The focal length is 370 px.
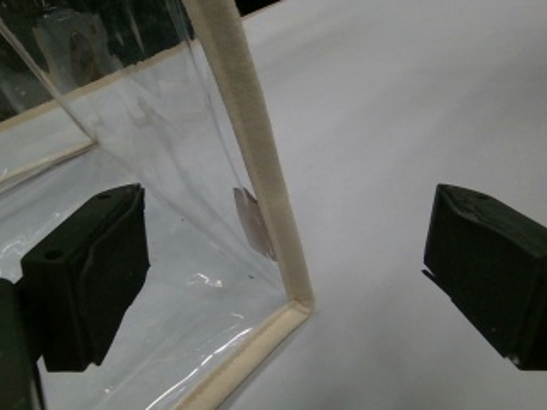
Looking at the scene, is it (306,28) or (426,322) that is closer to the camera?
(426,322)

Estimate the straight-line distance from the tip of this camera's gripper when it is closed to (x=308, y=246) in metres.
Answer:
0.078

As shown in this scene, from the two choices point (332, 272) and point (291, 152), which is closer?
point (332, 272)

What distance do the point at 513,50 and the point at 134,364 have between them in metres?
0.378

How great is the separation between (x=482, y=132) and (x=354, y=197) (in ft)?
0.336

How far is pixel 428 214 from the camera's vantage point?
0.194m

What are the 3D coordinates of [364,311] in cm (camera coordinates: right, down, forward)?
(3.8, 4.5, 15.7)

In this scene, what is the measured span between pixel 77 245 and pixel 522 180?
0.219m

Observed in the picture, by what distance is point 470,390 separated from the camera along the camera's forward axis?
12.9 cm

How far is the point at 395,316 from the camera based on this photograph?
15.3 centimetres

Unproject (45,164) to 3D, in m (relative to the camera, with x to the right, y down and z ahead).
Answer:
(-0.184, -0.032, 0.290)

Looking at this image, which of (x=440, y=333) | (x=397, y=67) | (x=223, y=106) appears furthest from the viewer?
(x=397, y=67)

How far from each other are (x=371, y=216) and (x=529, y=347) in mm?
127

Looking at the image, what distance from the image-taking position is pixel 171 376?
0.147 m

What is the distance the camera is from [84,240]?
71 mm

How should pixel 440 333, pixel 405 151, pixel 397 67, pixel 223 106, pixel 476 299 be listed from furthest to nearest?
1. pixel 397 67
2. pixel 405 151
3. pixel 440 333
4. pixel 223 106
5. pixel 476 299

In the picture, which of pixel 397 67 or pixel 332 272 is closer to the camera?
pixel 332 272

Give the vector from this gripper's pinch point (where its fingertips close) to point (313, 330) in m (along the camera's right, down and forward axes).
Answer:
(0.010, 0.045, 0.041)

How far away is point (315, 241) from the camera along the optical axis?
0.191m

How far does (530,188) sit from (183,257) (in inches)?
7.33

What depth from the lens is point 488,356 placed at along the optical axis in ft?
0.449

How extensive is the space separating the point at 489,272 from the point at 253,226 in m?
0.086

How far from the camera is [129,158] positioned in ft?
0.891

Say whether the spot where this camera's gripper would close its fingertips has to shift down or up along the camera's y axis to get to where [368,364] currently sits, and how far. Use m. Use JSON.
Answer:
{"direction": "down", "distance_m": 0.054}

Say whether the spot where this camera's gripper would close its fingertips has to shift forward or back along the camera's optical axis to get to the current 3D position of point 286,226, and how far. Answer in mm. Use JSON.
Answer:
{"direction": "forward", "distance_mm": 20}

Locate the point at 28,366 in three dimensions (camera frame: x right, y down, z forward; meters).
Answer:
(-0.034, 0.022, 0.049)

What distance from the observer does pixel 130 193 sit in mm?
92
